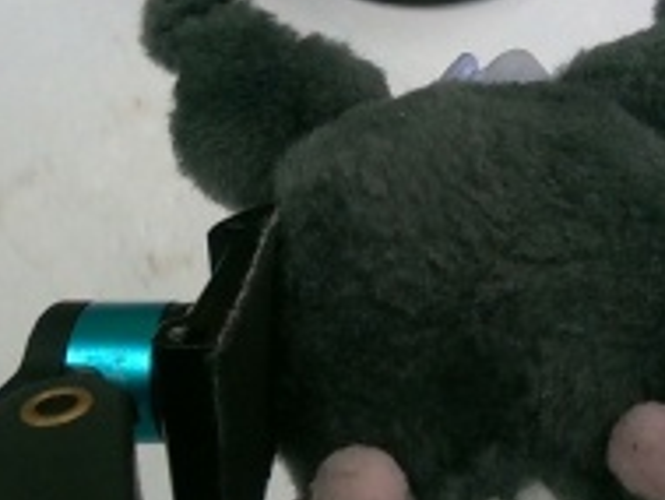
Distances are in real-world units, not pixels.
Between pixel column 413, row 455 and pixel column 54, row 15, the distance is 13 inches.
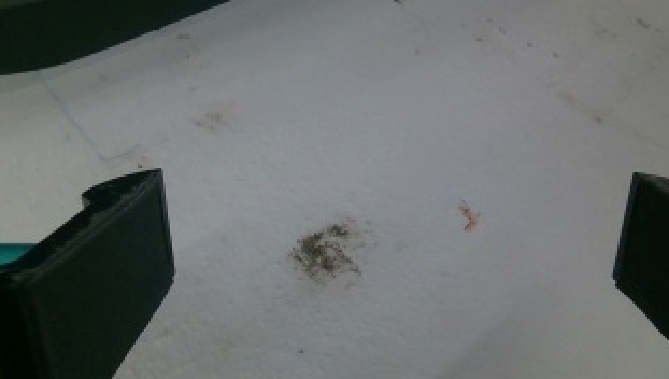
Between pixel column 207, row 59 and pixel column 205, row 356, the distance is 5 inches.
